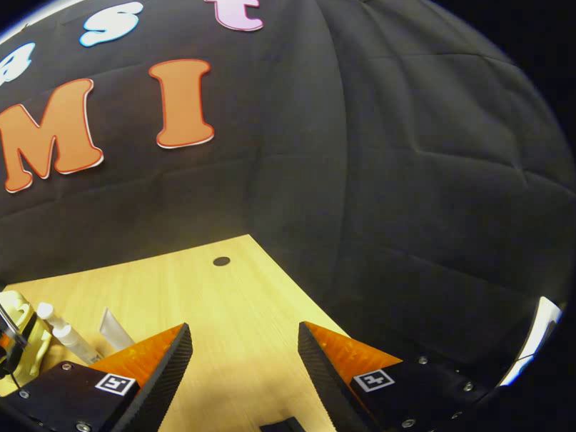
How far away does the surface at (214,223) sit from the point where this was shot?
75.8 centimeters.
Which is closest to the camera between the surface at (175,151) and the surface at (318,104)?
The surface at (175,151).
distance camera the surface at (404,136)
56.4 centimeters.
